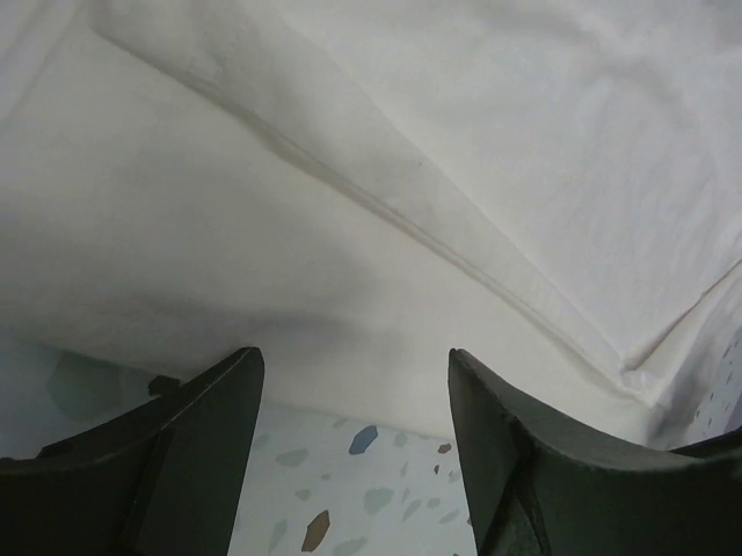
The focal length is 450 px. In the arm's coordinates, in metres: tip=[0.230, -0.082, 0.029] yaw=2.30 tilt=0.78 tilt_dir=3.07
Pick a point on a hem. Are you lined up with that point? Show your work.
Hem: pixel (348, 411)
Spot straight below the gripper: (318, 331)
Error right in the picture ≈ 0.014 m
Error up in the picture ≈ -0.040 m
Picture right, in the arm's axes = (cos(yaw), sin(yaw)) = (cos(2.30), sin(2.30)) = (-0.666, 0.746)
Picture up, in the arm's axes = (-sin(yaw), cos(yaw)) = (-0.746, -0.666)
Move = error right × picture right + error up × picture up = 0.014 × (-0.666, 0.746) + (-0.040) × (-0.746, -0.666) = (0.021, 0.037) m
New position = tip + move = (0.230, -0.082) + (0.021, 0.037) = (0.251, -0.045) m
Distance to move = √(0.021² + 0.037²) = 0.043 m
Lined up (within 0.02 m)? 0.043 ≥ 0.02, so no
